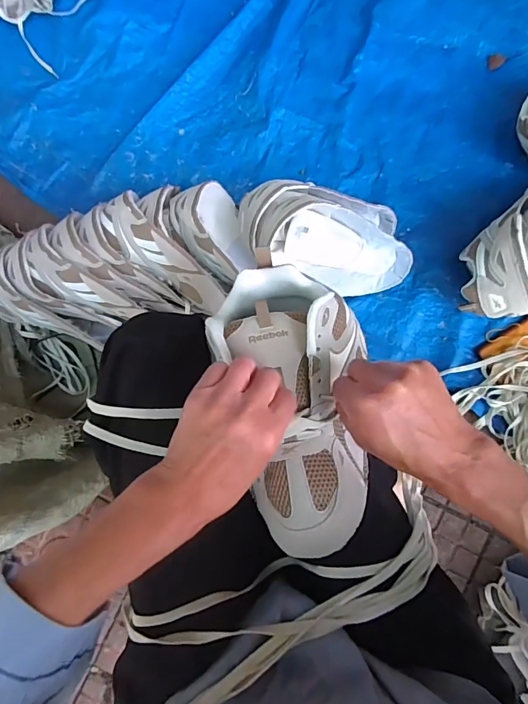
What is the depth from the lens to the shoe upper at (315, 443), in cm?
35.9
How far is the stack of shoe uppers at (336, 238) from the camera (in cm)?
67.2
